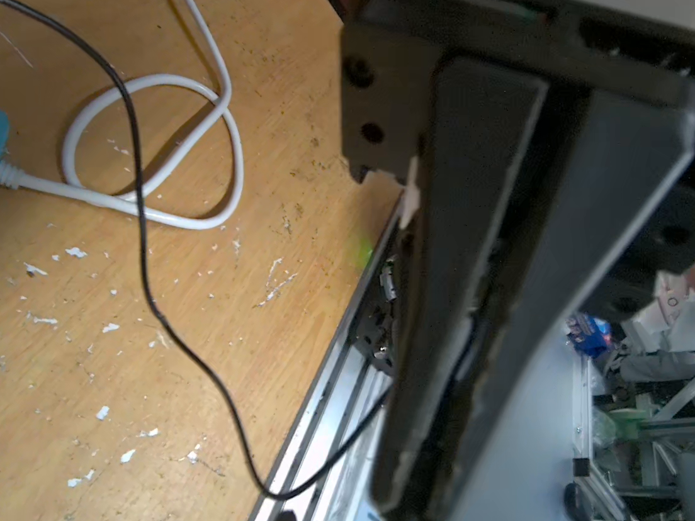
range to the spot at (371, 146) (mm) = 115
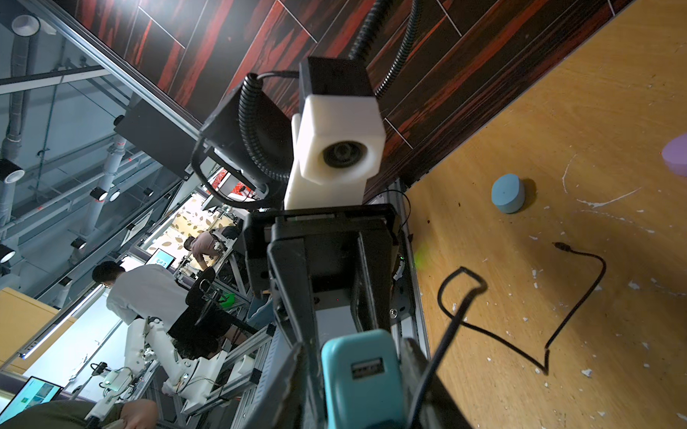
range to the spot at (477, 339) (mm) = 313
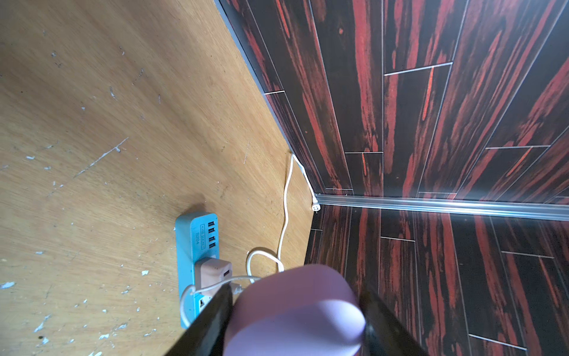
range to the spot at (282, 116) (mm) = 544
